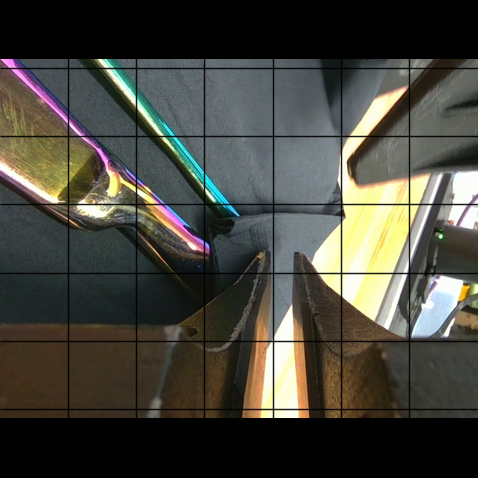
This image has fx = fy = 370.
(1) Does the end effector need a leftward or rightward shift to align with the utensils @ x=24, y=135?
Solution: Left.
